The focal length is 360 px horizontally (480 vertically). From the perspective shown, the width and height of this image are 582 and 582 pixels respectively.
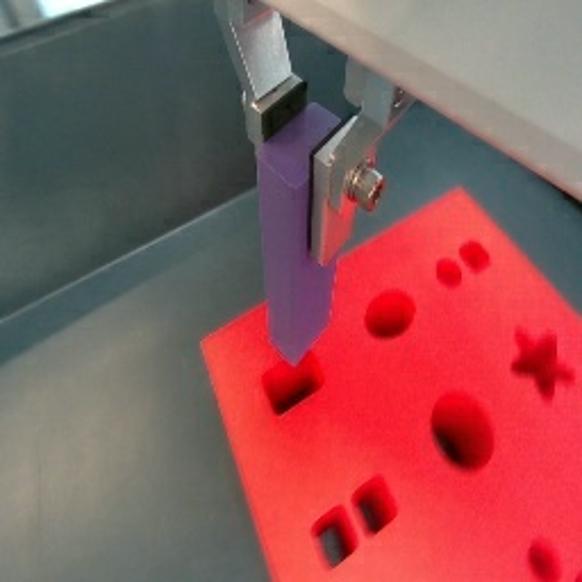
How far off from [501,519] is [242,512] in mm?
152

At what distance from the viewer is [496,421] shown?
205 millimetres

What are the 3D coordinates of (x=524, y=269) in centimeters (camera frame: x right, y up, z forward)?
(17.1, 1.1, 25.1)

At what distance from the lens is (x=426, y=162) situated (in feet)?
1.241

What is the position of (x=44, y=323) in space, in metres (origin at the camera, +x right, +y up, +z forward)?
(-0.210, -0.022, 0.308)

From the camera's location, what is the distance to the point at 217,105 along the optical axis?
32.0cm

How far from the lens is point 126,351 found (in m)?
0.293

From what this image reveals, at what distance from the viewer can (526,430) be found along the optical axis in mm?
202

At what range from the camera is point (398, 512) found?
186 mm

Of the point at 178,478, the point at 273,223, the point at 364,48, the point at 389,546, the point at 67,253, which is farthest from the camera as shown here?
the point at 67,253

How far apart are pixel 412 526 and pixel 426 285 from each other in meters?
0.120

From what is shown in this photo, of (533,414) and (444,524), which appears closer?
(444,524)

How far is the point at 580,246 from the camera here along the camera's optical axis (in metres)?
0.320

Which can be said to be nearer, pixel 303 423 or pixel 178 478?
pixel 303 423

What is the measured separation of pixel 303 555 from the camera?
7.07 inches

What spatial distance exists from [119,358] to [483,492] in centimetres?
26.5

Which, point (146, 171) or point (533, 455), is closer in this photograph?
point (533, 455)

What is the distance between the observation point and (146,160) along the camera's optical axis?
31.3 cm

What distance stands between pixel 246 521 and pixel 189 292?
15.4 cm

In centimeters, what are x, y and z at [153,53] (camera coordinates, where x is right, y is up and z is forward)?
(-10.5, 14.2, 28.1)

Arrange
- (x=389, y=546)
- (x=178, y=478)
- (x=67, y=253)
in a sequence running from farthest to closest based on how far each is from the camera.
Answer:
(x=67, y=253)
(x=178, y=478)
(x=389, y=546)

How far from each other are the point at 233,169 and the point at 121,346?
16.3cm
